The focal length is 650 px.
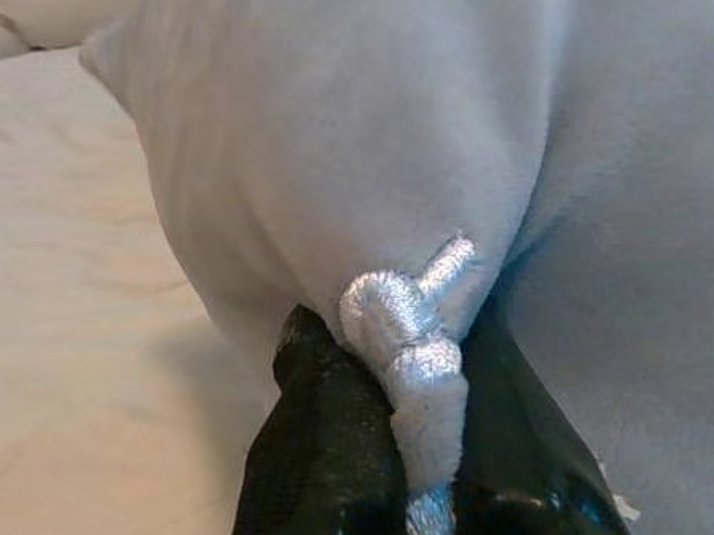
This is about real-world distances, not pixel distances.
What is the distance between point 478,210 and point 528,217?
0.017 metres

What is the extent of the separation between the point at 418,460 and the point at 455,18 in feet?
0.228

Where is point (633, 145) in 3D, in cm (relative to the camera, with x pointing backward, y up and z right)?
(-9.6, 1.8, 4.1)

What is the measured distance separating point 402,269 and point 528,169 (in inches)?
1.06

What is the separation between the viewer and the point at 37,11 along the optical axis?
0.903 metres

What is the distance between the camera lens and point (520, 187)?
8.6 centimetres

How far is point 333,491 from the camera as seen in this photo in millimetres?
58

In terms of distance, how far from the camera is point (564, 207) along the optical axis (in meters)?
0.095

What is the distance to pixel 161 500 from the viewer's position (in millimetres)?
333

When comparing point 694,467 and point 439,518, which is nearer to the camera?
point 439,518

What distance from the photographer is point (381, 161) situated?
0.085m

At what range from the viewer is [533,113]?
9.2 centimetres

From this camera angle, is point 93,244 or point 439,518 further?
point 93,244

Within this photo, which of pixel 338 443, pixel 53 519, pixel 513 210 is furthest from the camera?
pixel 53 519

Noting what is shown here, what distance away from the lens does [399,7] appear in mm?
104

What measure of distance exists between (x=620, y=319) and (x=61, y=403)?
1.217ft

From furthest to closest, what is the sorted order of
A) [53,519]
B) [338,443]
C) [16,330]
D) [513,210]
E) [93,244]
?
[93,244] → [16,330] → [53,519] → [513,210] → [338,443]

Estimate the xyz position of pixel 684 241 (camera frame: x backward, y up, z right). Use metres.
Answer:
(-0.093, 0.004, 0.047)

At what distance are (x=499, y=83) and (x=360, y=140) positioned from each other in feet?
0.073

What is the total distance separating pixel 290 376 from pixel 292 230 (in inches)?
1.00

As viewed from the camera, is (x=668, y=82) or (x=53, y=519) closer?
(x=668, y=82)

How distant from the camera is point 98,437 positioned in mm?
367

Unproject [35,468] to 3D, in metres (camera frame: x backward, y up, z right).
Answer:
(-0.351, -0.110, -0.175)
